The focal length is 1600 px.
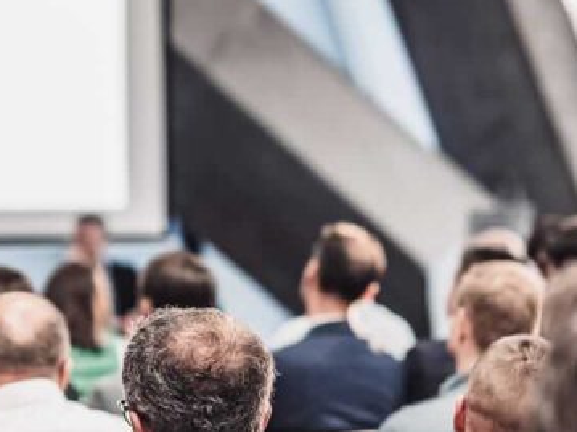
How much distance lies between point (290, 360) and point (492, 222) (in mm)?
5805

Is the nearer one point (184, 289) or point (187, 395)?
point (187, 395)

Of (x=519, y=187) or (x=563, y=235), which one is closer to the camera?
(x=563, y=235)

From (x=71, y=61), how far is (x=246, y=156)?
2410mm

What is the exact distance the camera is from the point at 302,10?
12.4 metres

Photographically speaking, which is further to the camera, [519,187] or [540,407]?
[519,187]

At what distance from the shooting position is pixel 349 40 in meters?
12.5

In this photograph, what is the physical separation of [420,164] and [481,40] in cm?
110

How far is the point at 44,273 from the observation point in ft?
35.6

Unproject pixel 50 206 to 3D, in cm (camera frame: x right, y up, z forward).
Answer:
(-123, 5, 825)

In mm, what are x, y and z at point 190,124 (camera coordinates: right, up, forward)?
(-654, 611, 10702)

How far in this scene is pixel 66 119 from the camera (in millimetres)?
8254

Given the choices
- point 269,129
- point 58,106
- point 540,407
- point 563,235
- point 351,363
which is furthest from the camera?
point 269,129

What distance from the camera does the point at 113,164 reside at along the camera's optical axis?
8451 millimetres

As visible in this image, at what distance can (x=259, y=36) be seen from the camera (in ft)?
33.5

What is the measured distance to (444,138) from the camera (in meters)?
11.6

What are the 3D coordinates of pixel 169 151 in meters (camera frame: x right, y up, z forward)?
(-0.64, 0.35, 8.61)

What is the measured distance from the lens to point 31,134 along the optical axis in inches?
321

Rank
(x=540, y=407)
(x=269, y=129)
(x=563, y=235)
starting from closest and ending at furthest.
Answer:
(x=540, y=407) → (x=563, y=235) → (x=269, y=129)

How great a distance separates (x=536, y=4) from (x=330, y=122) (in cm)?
171

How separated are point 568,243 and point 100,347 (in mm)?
1807

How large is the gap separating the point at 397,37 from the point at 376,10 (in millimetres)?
312

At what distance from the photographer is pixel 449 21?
36.2 feet
